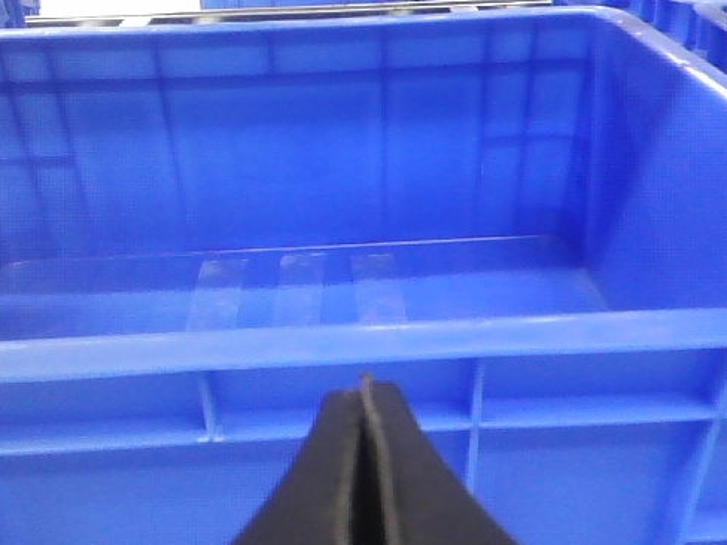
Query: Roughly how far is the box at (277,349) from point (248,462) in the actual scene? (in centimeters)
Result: 4.0 cm
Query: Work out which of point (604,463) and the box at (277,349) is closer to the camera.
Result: the box at (277,349)
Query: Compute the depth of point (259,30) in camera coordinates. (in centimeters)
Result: 41.0 cm
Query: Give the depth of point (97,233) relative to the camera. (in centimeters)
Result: 47.7 cm
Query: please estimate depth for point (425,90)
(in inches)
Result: 17.0 in
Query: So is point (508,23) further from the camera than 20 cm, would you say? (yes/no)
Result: yes
